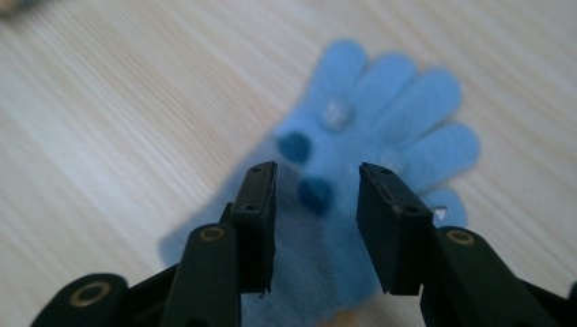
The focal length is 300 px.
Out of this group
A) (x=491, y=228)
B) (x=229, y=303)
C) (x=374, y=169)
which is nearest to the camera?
(x=229, y=303)

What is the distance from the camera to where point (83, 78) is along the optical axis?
5.53 inches

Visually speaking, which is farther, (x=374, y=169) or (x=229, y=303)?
(x=374, y=169)

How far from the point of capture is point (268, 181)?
8.9cm

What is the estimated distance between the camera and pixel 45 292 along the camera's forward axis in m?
0.125

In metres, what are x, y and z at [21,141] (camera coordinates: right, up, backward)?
(-0.124, 0.010, -0.136)

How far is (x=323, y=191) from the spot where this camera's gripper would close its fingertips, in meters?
0.018

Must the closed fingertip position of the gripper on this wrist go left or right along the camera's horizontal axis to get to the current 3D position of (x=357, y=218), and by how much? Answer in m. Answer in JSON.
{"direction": "right", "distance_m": 0.020}

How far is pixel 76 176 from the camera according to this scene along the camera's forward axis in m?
0.133

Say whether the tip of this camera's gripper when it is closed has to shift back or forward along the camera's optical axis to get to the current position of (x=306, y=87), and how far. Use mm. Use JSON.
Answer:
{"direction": "forward", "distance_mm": 24}

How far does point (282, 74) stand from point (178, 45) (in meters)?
0.052

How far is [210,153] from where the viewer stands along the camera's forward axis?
0.133 meters

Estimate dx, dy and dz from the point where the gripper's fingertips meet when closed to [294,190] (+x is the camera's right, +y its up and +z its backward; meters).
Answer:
(-0.006, -0.005, -0.017)

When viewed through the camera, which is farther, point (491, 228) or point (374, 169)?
point (491, 228)

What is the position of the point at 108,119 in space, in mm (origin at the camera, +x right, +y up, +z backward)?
(-84, 20, -137)

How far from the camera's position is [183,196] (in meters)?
0.130

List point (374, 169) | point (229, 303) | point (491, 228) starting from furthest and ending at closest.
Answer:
point (491, 228)
point (374, 169)
point (229, 303)

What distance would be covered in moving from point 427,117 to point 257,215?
0.097 metres

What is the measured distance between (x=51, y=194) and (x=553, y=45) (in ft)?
0.782

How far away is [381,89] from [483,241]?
8.6 centimetres

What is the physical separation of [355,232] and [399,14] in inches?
4.12

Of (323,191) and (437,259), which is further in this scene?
(323,191)

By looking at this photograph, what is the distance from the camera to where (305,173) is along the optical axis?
0.426 feet

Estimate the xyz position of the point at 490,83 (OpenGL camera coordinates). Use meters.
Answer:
(0.092, 0.036, -0.134)

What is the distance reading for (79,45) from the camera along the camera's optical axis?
0.143 m

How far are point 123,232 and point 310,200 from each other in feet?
0.272

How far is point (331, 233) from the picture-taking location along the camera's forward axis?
0.411 ft
